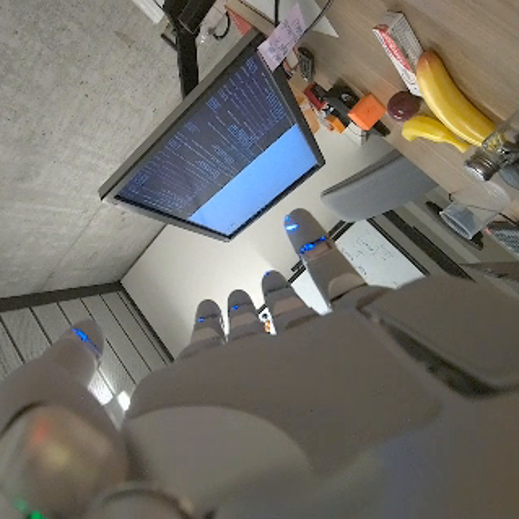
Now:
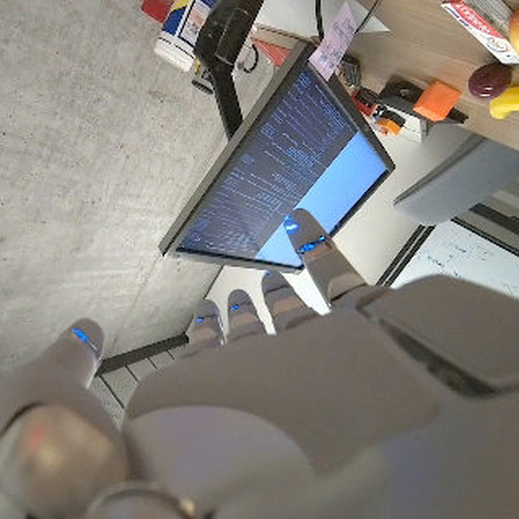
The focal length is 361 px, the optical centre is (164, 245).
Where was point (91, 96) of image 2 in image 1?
[56, 23]
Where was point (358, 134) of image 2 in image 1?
[295, 126]
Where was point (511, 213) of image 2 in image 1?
[413, 223]
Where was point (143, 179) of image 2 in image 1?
[99, 122]
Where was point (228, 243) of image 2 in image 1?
[165, 201]
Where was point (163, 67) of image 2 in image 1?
[135, 12]
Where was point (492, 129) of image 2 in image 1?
[407, 148]
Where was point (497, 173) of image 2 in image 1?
[408, 187]
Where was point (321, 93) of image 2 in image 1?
[266, 81]
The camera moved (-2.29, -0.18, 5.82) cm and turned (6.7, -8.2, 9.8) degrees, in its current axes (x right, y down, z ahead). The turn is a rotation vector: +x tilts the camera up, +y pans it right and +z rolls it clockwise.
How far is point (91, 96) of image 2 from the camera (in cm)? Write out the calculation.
Same point in image 1: (56, 23)
Lens distortion: small, but non-square pixels can throw off triangulation
Estimated depth ≈ 107.4 cm
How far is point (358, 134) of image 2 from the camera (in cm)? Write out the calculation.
Same point in image 1: (295, 126)
Lens distortion: small, but non-square pixels can throw off triangulation
Estimated depth ≈ 74.3 cm
